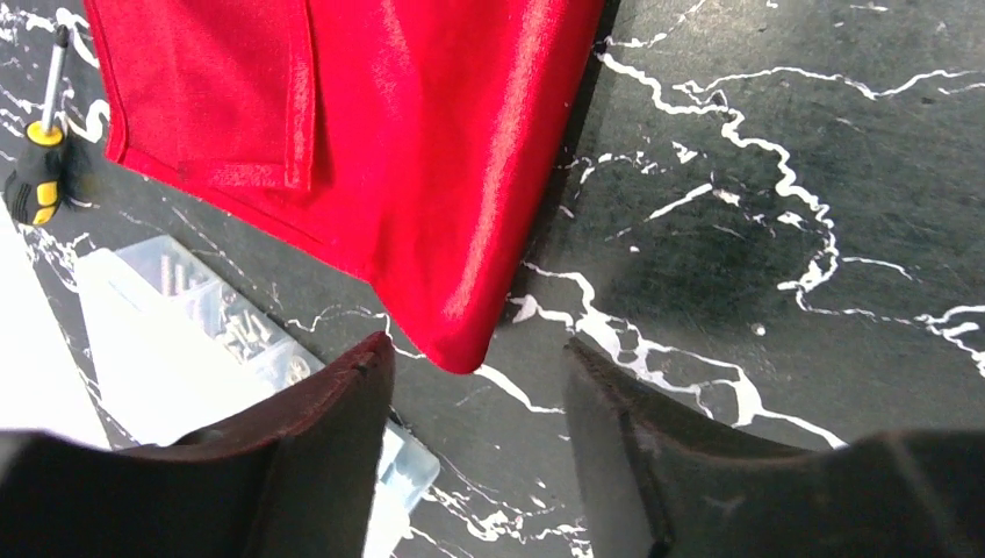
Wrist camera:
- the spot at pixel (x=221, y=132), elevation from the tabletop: 1.7 cm
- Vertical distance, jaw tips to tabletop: 2.8 cm
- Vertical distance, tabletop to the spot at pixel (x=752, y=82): 0.0 cm
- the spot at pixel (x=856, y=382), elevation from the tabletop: 0.0 cm
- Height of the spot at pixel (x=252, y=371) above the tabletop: 2.9 cm
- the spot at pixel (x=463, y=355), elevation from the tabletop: 2.3 cm
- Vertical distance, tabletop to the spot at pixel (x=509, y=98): 1.5 cm
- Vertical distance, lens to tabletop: 13.2 cm
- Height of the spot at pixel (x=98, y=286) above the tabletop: 4.2 cm
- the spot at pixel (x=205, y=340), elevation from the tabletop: 3.4 cm
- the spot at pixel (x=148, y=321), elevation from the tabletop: 3.9 cm
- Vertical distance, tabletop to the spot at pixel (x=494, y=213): 1.8 cm
